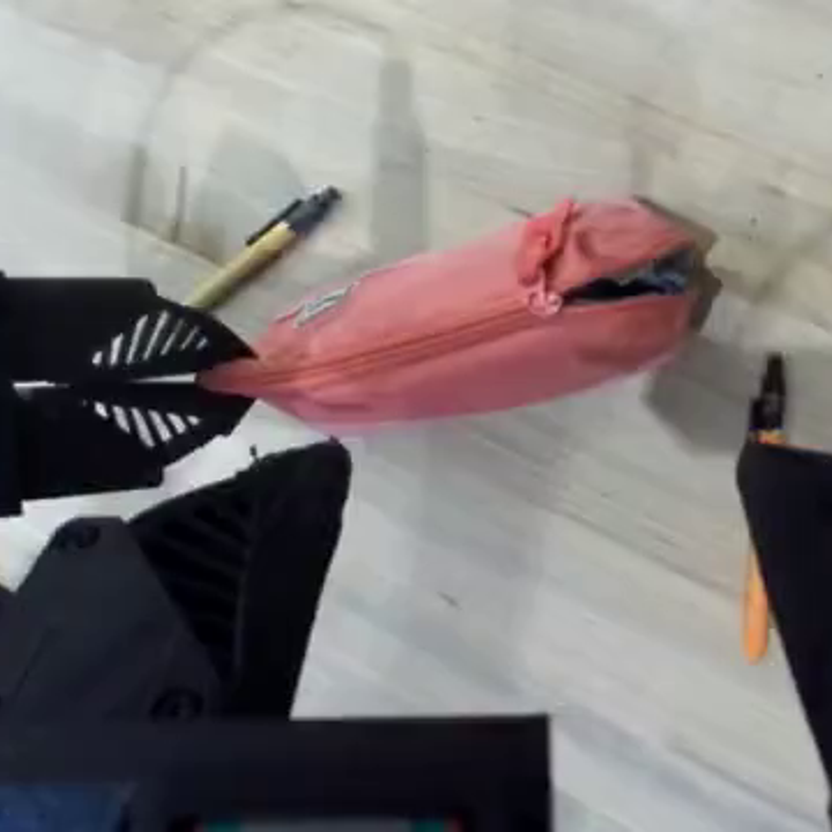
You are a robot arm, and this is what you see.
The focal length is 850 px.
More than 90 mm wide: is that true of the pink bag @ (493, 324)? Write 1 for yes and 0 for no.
0
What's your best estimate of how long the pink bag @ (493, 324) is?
around 7.8 in
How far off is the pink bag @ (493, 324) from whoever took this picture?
Close to 13.0 in.
